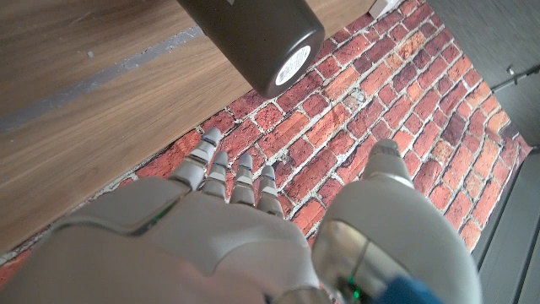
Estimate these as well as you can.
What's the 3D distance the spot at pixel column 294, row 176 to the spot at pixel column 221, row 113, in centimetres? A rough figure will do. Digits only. 27
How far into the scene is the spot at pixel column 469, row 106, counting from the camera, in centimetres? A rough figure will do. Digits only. 81
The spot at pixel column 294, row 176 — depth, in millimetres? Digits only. 550
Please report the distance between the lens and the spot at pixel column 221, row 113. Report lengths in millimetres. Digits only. 534
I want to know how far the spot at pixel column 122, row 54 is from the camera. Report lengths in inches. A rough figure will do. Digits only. 9
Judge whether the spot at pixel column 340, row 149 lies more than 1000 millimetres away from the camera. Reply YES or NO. NO
